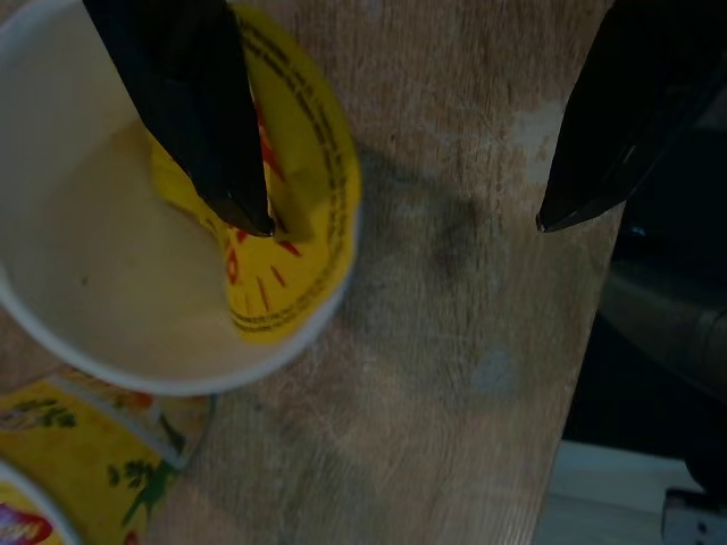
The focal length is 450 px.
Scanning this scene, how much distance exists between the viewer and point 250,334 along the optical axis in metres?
0.128

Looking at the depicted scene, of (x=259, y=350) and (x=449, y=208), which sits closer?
(x=259, y=350)

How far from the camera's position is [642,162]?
77 mm

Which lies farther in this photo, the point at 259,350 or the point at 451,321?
the point at 451,321

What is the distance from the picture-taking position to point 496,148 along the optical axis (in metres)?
0.176

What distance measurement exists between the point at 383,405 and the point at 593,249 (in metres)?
0.110

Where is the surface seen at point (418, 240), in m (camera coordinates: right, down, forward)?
(0.023, -0.017, 0.189)

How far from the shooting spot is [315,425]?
0.208 meters

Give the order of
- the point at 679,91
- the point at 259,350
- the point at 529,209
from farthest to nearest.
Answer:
the point at 529,209 > the point at 259,350 > the point at 679,91

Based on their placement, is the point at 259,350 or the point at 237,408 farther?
the point at 237,408

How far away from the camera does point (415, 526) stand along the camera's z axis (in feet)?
0.696

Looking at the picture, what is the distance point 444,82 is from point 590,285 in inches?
3.93

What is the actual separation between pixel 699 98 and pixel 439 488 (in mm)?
189

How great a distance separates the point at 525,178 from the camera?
0.177 meters

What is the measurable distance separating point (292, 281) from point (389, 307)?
84 mm

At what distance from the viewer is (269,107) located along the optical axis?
10.2 cm

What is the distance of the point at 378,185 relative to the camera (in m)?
0.186

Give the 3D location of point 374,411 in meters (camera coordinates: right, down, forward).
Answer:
(0.005, 0.059, 0.204)

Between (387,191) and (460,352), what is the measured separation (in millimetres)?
76

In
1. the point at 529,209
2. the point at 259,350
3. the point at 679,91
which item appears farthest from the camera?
the point at 529,209

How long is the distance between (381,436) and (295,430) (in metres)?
0.040

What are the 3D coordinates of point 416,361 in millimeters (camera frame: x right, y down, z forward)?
(23, 36, 198)

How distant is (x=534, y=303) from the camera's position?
188 mm
